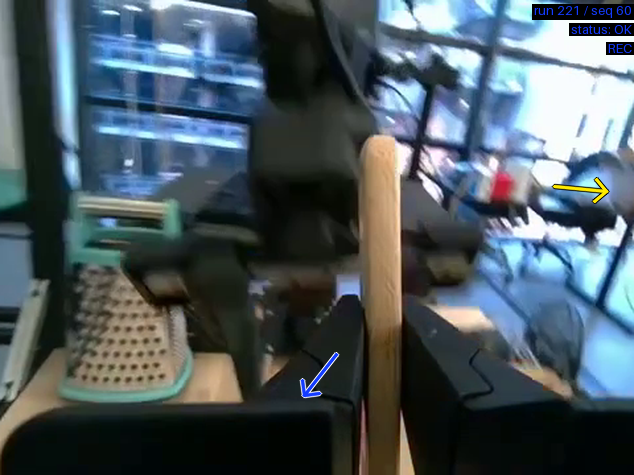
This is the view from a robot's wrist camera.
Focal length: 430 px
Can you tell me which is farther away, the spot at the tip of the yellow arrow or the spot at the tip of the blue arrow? Probably the spot at the tip of the yellow arrow.
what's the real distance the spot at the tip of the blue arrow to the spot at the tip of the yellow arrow The distance is about 3.21 m.
